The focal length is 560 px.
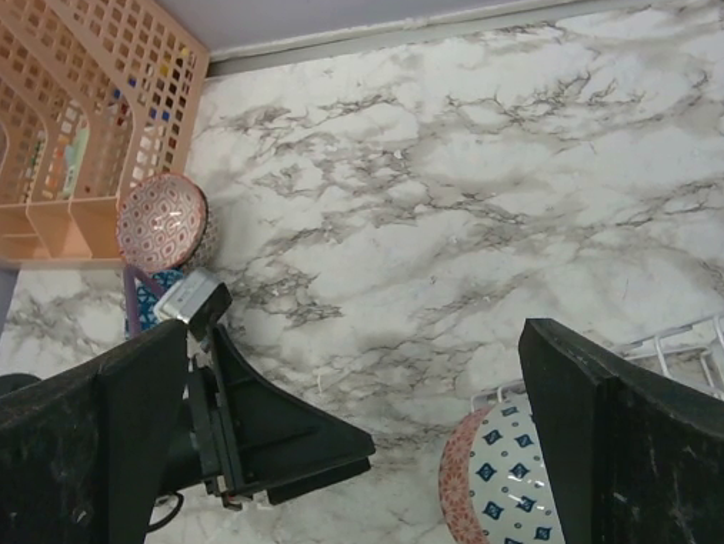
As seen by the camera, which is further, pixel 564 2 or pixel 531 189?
pixel 564 2

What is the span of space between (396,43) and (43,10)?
411mm

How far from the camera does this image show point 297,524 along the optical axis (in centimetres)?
55.2

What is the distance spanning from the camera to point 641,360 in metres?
0.46

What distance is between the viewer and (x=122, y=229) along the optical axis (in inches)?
25.63

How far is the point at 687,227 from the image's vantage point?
473 mm

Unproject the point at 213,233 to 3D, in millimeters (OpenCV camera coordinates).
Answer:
(-169, -44, 646)

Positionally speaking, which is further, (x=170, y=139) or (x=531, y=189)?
(x=170, y=139)

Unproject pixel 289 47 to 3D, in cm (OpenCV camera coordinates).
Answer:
(-9.6, -29.6, 73.5)

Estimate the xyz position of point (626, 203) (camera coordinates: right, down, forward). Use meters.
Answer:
(0.240, -0.062, 0.500)

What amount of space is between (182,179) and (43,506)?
1.932 ft

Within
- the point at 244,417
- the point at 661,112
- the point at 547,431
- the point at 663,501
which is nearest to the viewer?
the point at 663,501

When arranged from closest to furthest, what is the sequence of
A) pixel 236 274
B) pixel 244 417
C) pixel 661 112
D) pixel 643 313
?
pixel 244 417, pixel 643 313, pixel 661 112, pixel 236 274

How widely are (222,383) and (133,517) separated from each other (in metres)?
0.22

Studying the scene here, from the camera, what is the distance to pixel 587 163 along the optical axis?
20.68 inches

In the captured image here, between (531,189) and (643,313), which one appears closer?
(643,313)

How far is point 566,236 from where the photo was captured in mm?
516

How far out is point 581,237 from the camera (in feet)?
1.67

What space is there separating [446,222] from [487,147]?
0.09m

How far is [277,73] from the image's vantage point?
73.1cm

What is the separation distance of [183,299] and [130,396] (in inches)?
11.11

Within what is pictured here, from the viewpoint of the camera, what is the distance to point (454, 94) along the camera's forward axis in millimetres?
608

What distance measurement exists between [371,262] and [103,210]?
0.35 metres
